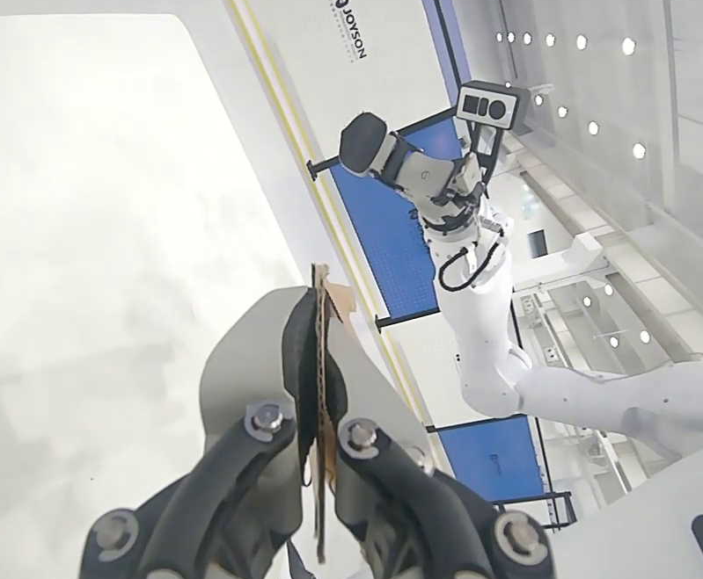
What is the depth value of the carton at 318,415? Use a full sentence.
Answer:
From the look of it, the carton at 318,415 is 0.11 m from the camera.
Estimate the distance between the camera and the spot at pixel 377,136. Use a full sentence.
Answer:
The spot at pixel 377,136 has a depth from the camera of 0.44 m.
Tell me the distance between the camera and the spot at pixel 494,451. Use a full sentence.
Answer:
From where the picture was taken, the spot at pixel 494,451 is about 4.31 m away.
So which is further, the spot at pixel 595,151 or the spot at pixel 338,182? Use a full sentence.
Answer:
Checking the spot at pixel 595,151 against the spot at pixel 338,182, the farther from the camera turns out to be the spot at pixel 595,151.
What depth does the camera see the spot at pixel 534,455 at? Use a full sentence.
Answer:
The spot at pixel 534,455 appears at a camera distance of 4.19 m.
what is distance of the spot at pixel 407,70 to the camera
Use a full sentence.
Answer:
The distance from the camera to the spot at pixel 407,70 comes out to 2.84 m.
